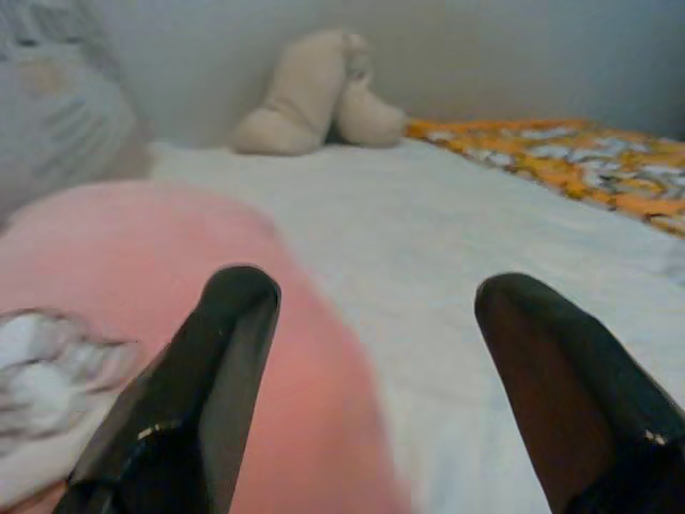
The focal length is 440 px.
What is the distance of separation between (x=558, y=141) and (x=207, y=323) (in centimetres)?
137.7

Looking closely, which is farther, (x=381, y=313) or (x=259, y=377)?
(x=381, y=313)

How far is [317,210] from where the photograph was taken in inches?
27.50

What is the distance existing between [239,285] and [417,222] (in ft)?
1.97

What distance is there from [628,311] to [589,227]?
263mm

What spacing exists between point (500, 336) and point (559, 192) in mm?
858

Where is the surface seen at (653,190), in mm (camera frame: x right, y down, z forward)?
(589, -135, 831)

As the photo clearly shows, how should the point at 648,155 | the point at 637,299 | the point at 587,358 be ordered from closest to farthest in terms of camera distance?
the point at 587,358 → the point at 637,299 → the point at 648,155

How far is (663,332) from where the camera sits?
43.0 centimetres

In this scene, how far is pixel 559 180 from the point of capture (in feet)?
2.89

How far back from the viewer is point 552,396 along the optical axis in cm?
7.3

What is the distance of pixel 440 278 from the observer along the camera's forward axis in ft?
1.68

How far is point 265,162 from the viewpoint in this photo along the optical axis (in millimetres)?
949

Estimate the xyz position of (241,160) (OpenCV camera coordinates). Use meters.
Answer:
(-0.233, -0.221, 0.960)

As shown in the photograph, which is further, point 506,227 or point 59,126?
point 506,227

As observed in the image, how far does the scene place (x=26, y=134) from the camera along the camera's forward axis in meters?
0.44

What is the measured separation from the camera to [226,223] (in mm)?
312

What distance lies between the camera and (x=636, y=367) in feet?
0.22

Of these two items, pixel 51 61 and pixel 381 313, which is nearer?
pixel 381 313

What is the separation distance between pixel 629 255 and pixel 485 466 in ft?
1.49

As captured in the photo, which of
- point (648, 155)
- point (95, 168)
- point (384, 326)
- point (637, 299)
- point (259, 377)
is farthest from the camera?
point (648, 155)

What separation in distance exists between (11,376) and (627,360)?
168mm

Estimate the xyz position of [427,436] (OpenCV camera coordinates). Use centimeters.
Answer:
(5.6, 12.2, 30.1)
